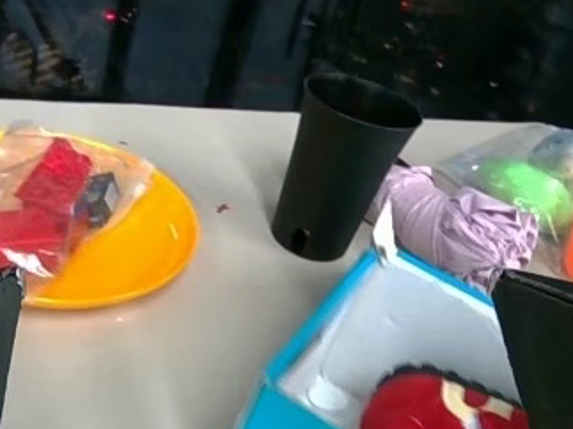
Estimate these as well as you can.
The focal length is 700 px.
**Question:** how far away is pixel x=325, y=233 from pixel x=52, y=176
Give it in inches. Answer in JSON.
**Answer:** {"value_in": 7}

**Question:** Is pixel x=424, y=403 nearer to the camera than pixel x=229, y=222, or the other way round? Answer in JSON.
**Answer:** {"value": "pixel x=424, y=403"}

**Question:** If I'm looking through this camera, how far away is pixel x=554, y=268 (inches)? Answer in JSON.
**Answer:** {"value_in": 21}

